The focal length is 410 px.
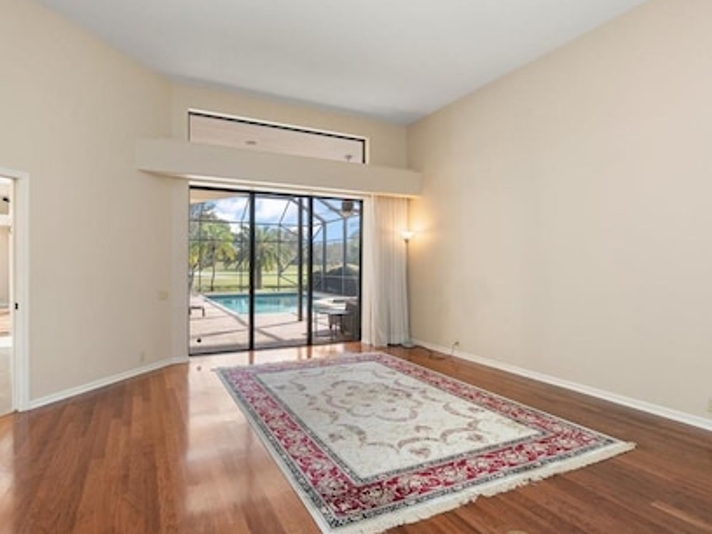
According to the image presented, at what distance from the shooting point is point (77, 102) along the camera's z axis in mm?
4085

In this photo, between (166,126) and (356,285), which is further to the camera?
(356,285)

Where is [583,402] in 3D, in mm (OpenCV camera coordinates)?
(2251, 1366, 4178)

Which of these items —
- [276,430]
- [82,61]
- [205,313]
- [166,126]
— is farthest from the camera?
[205,313]

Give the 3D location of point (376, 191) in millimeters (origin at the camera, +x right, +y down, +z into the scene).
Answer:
(280, -1177, 6512)

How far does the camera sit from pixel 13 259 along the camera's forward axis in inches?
143

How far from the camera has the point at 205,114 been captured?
5.68 meters

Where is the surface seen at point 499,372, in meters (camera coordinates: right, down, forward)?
(1.81, 1.36, 5.28)

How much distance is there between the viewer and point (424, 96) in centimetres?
609

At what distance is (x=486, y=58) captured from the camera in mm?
5030

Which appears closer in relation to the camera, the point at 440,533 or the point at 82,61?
the point at 440,533

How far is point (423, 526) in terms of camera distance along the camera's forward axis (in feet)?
6.95

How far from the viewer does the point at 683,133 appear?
3.76m

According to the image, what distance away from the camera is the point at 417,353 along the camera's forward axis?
6341mm

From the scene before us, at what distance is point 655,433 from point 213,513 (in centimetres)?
346

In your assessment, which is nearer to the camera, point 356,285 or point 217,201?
point 217,201

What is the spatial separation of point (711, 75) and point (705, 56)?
18 cm

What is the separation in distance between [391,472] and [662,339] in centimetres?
291

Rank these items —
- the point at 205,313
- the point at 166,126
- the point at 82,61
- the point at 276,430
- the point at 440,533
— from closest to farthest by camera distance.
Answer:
the point at 440,533 < the point at 276,430 < the point at 82,61 < the point at 166,126 < the point at 205,313

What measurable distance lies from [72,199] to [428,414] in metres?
4.09

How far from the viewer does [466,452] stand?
2.93m

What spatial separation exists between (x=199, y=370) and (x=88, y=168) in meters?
2.66

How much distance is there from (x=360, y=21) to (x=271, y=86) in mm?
1828
